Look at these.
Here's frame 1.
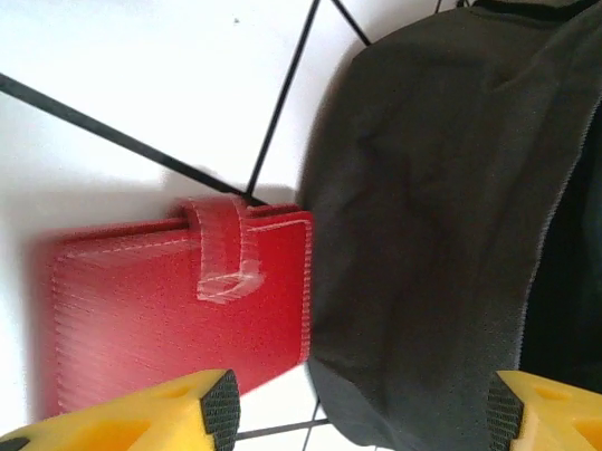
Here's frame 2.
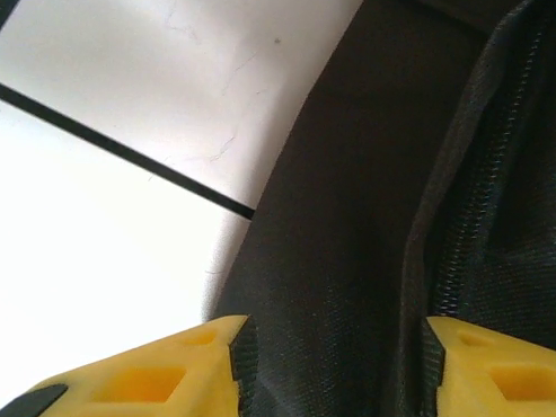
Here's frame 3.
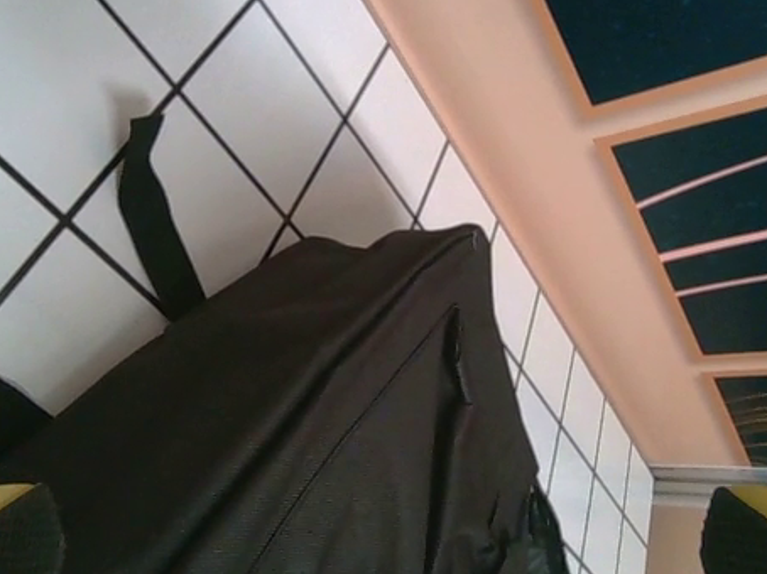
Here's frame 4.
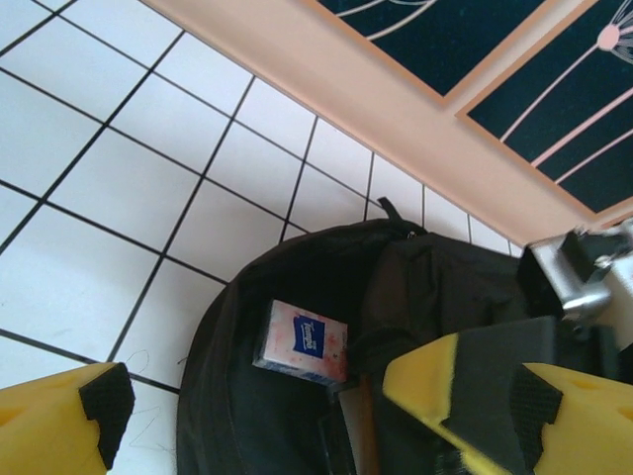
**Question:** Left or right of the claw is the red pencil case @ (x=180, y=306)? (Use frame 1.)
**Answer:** Pretty sure it's left.

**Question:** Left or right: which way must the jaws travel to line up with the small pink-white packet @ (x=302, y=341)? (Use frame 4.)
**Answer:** I'm going with left.

